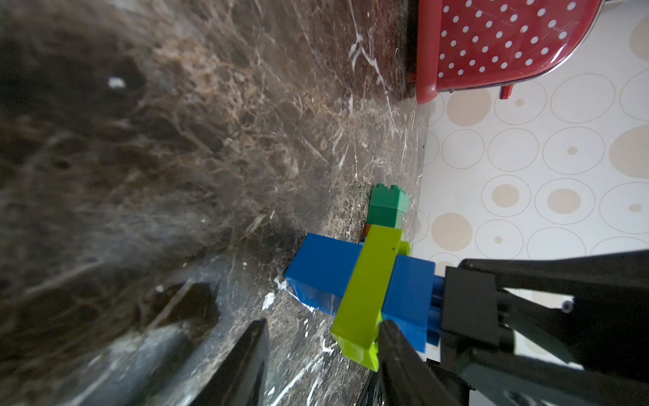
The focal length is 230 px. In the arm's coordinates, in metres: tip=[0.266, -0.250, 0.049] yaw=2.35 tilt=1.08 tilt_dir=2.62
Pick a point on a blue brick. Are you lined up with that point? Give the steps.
Blue brick: at (321, 269)
Where the gripper would land if lowered vertically: (253, 301)
Offset right in the picture ~ 0.032 m
Offset up in the picture ~ 0.006 m
Picture right, in the arm's axes = (cos(yaw), sin(yaw)) = (cos(2.35), sin(2.35)) = (-0.703, 0.711)
Picture up, in the arm's axes = (-sin(yaw), cos(yaw)) = (-0.711, -0.703)
Move = offset right * picture right + offset up * picture up = 0.032 * (-0.703, 0.711) + 0.006 * (-0.711, -0.703) = (-0.027, 0.019) m
New position = tip + move = (0.266, -0.250) + (-0.027, 0.019) = (0.239, -0.231) m
Distance to move = sqrt((-0.027)**2 + 0.019**2) = 0.033 m
Lined up (within 0.02 m)? 0.033 >= 0.02, so no
